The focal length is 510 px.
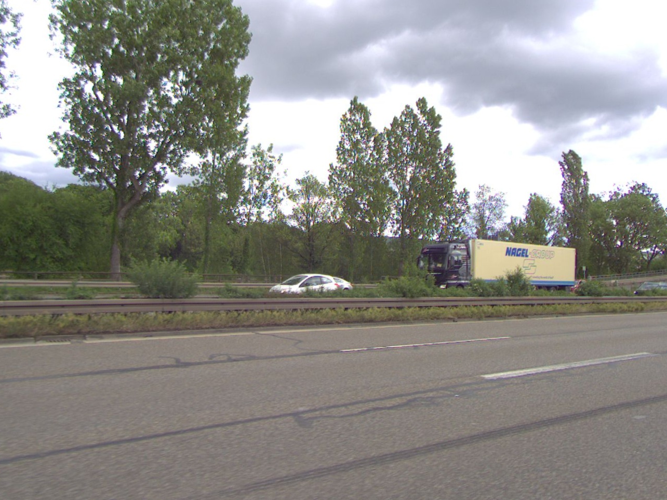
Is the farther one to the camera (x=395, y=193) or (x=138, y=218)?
(x=395, y=193)

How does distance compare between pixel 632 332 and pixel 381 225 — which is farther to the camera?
pixel 381 225

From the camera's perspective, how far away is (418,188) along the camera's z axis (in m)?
54.0

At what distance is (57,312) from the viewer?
10911mm

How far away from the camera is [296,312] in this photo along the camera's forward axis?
48.8 ft

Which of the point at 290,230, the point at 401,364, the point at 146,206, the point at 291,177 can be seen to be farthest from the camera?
the point at 290,230

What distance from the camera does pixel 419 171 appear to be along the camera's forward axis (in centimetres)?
5562

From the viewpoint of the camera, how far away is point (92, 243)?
3660cm

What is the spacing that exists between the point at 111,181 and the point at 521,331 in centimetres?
3066

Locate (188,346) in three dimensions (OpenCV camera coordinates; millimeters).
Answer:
(-2833, 1808, 9700)

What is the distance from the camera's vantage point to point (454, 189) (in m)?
70.1

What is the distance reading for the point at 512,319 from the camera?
61.1 feet

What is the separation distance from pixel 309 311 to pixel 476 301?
8.45 m

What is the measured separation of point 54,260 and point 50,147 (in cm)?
848

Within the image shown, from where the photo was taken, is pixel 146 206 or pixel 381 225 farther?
pixel 381 225

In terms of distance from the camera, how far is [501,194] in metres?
69.7

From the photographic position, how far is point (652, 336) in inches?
567

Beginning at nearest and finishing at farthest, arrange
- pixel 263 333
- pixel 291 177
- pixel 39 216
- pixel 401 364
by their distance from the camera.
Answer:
pixel 401 364 → pixel 263 333 → pixel 39 216 → pixel 291 177

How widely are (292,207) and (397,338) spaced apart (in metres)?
36.7

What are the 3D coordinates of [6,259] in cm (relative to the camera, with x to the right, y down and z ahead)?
(-2206, 55, 3271)

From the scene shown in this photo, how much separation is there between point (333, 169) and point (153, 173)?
22.3 m

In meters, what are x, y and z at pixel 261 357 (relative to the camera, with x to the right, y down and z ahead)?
(-1.24, 1.78, 8.63)

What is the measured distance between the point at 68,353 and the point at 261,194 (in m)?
37.6
